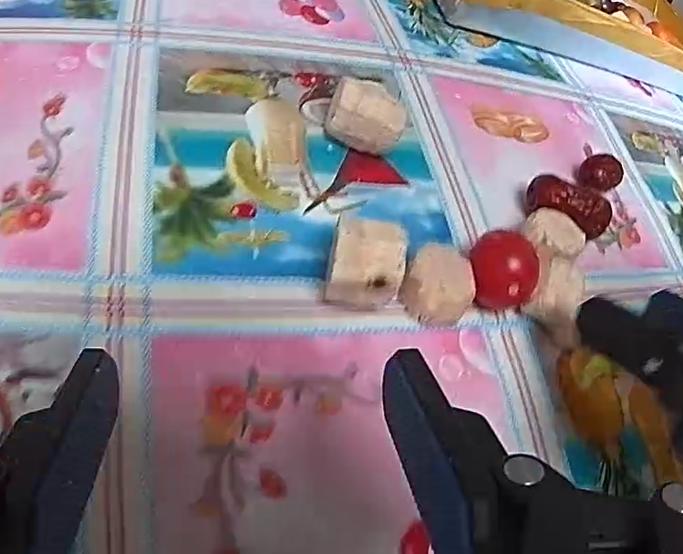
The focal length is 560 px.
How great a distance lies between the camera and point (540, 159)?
0.937ft

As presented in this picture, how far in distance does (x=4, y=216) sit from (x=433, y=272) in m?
0.155

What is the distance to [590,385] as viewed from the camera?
0.214 m

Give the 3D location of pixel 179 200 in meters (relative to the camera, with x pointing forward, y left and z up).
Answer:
(0.200, 0.060, 0.028)

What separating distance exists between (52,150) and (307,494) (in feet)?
0.516

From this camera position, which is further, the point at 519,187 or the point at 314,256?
the point at 519,187

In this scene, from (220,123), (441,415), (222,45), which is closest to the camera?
(441,415)

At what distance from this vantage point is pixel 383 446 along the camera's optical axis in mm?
174

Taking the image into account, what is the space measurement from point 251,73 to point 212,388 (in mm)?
155

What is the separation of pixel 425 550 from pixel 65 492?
4.68 inches

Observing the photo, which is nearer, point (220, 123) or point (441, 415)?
point (441, 415)

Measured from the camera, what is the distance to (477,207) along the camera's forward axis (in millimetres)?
249

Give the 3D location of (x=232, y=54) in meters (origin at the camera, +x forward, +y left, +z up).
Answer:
(0.254, 0.052, 0.108)

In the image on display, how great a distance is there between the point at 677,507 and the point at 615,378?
16.4 cm

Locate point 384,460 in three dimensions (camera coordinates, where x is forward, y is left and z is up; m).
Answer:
(0.172, -0.015, -0.058)

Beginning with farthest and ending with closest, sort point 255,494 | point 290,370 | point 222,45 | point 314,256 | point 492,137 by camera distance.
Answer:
point 492,137 → point 222,45 → point 314,256 → point 290,370 → point 255,494

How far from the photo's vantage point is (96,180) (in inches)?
7.58

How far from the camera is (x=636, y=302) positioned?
25.2 centimetres

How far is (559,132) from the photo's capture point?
0.307 meters

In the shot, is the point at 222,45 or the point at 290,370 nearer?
the point at 290,370

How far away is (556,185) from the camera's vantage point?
0.242 m

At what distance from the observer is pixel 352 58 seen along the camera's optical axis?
0.915 feet

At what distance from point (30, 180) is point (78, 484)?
142 mm
